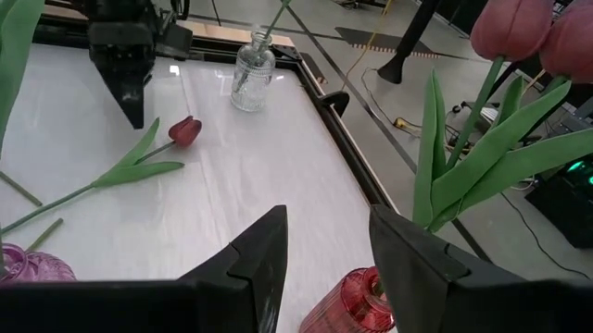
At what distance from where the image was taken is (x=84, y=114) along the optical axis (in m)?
0.43

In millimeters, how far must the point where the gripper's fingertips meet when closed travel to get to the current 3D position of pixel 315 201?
339

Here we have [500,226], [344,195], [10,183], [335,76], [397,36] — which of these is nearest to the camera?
[10,183]

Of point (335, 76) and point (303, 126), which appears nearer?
point (303, 126)

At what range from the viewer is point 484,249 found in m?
1.71

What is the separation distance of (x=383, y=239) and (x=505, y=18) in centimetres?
13.2

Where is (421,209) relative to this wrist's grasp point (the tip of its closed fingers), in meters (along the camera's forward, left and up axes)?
(0.086, -0.068, -0.009)

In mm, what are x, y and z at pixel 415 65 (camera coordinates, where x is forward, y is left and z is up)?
(3547, -1367, 1226)

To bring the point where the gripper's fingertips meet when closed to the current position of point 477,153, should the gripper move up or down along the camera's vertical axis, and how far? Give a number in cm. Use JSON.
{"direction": "up", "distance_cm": 2.7}

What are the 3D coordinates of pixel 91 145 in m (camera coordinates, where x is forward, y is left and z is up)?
(0.395, 0.281, 0.029)

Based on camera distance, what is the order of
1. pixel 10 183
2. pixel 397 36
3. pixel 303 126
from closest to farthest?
1. pixel 10 183
2. pixel 303 126
3. pixel 397 36

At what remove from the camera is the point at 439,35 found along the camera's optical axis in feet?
15.41

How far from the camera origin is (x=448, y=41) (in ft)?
15.23

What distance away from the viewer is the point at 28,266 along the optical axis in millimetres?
180

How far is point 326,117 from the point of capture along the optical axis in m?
0.60

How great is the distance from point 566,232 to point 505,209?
449 millimetres

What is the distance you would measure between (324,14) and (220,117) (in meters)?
3.79

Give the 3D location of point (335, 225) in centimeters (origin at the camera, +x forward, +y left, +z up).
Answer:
(42.6, -5.0, -8.2)

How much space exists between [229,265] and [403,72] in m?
3.58

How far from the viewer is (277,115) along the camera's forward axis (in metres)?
0.57

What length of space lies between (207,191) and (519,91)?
0.35m

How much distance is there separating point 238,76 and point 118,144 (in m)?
0.22

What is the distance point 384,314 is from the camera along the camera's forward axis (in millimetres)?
223

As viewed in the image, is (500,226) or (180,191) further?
(500,226)

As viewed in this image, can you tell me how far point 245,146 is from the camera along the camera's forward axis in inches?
19.04

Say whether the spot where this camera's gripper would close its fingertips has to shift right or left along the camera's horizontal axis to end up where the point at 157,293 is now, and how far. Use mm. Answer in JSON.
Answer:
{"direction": "left", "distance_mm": 27}
